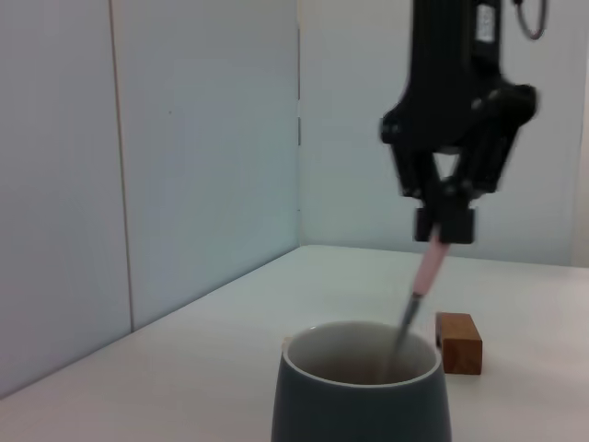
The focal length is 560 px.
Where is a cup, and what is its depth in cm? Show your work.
Pixel: (344, 390)
Edge pixels: (277, 381), (444, 381)
Size in pixels = 444 - 277 = 167 px
Actual size ~ 7.7 cm
Depth = focal length * actual size / size in pixels = 560 * 7.7 / 167 = 25.8 cm
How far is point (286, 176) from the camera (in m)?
0.83
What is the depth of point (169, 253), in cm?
58.1
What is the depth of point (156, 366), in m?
0.47
